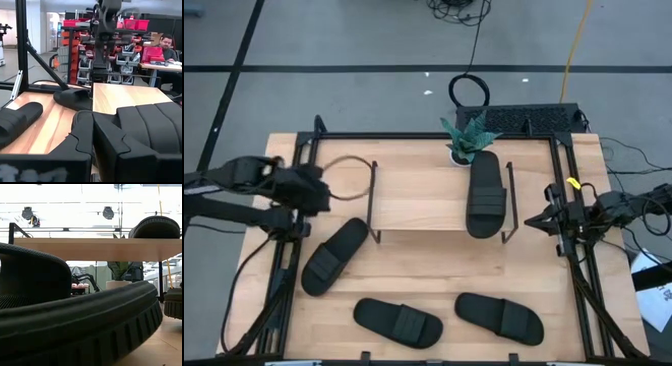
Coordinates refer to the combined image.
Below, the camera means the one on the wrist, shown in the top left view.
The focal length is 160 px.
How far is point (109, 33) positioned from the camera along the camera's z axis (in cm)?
56.6

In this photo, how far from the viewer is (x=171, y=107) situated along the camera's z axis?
0.20m

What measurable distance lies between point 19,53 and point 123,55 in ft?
5.53

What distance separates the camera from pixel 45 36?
4658 mm

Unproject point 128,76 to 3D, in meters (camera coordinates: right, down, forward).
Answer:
(0.506, -0.203, 2.289)

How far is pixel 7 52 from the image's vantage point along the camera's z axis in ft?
15.43

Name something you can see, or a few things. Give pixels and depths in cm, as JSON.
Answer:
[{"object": "slide", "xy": [9, 124], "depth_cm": 42.3}]

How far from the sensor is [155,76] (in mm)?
2457

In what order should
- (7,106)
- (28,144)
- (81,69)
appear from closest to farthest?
(28,144), (7,106), (81,69)

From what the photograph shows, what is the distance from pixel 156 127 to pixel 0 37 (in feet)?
14.89

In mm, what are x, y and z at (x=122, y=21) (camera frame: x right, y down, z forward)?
(395, -903, 2148)

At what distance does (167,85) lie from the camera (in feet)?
9.02

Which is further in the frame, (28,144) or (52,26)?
(52,26)

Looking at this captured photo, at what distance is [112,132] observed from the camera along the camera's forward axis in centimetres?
7.6

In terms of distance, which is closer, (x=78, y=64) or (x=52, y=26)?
(x=78, y=64)

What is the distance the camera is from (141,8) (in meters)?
4.06

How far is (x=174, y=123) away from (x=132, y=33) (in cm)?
215.3

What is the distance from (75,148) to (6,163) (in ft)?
0.10
